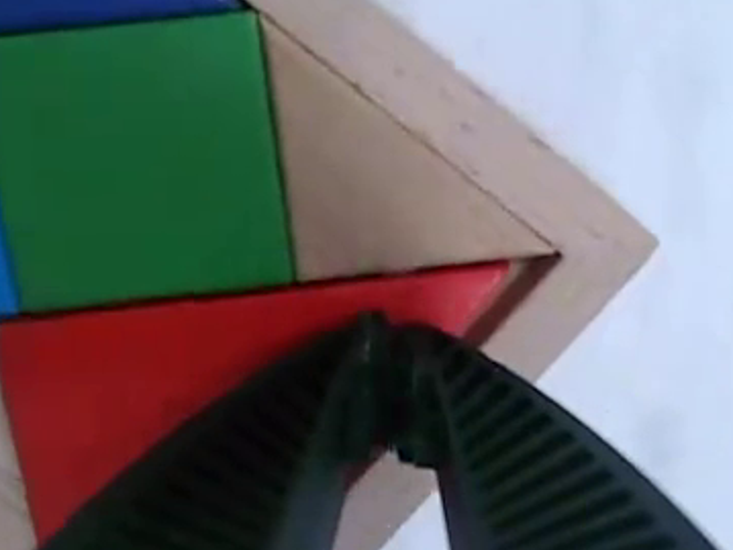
Operator: Can you tell how far the surface at 525,485 is from the camera in metres?
Robot: About 0.096 meters.
Operator: Check whether the distance from the camera to the surface at 711,234 is below 0.05 meters.
Robot: No.
Operator: Let me know the depth of the surface at 593,252. Answer in metres.
Robot: About 0.130 meters.
